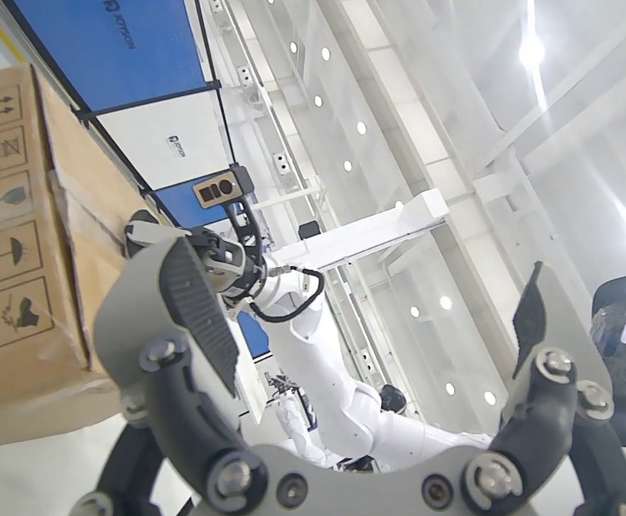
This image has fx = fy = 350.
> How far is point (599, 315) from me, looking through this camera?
1.7 feet.
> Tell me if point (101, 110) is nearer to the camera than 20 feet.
Yes.
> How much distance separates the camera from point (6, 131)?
0.8 feet.
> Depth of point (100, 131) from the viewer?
10.5 feet.
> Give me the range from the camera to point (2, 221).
0.8 feet.
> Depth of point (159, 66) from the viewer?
8.9 feet.
